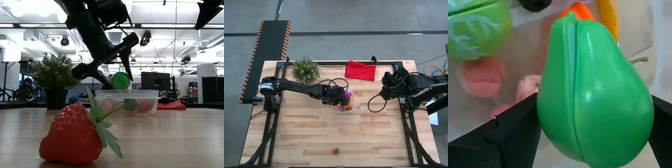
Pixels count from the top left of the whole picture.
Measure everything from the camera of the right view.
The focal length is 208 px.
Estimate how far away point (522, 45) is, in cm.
15.9
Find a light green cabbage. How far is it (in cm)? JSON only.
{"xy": [459, 6], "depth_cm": 9.6}
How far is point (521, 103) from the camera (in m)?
0.090
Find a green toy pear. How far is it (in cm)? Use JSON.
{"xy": [590, 93], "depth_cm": 7.6}
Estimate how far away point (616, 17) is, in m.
0.176
